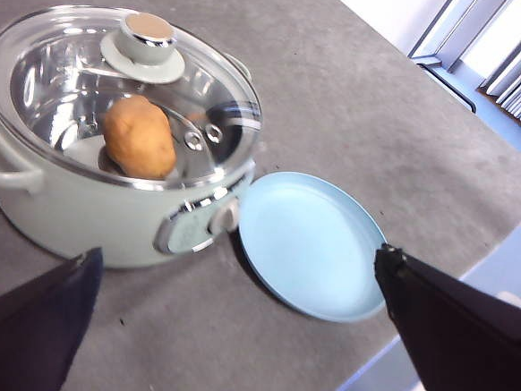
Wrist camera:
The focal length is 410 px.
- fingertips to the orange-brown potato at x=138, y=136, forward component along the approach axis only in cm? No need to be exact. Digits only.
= 24
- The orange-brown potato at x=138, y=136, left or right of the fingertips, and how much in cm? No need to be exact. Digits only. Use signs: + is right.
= -9
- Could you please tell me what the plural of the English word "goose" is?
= The plural of "goose" is "geese".
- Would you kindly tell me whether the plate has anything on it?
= No, the plate is empty.
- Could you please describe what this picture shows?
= A pale electric cooking pot with a glass lid and an orange-brown, potato-like object sits beside a light-blue plate on a grey surface, with dark gripper fingers at the edges of the view.
